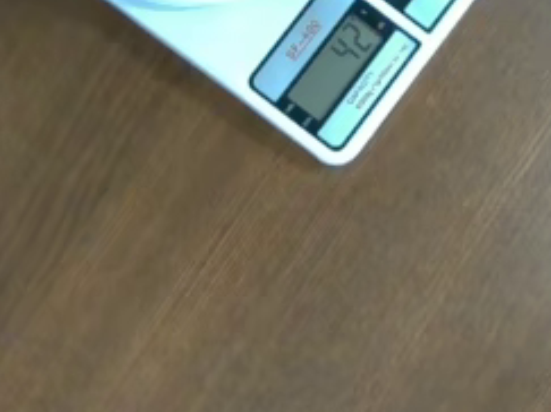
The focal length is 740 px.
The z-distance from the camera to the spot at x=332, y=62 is 35 cm.
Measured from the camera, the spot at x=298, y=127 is 35 cm away.
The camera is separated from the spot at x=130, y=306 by 36 cm.
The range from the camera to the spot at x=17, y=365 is 36 cm.
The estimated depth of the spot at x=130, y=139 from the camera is 37 cm.
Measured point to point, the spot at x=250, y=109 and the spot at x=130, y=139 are 6 cm apart.
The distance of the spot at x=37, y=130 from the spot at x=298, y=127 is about 14 cm.
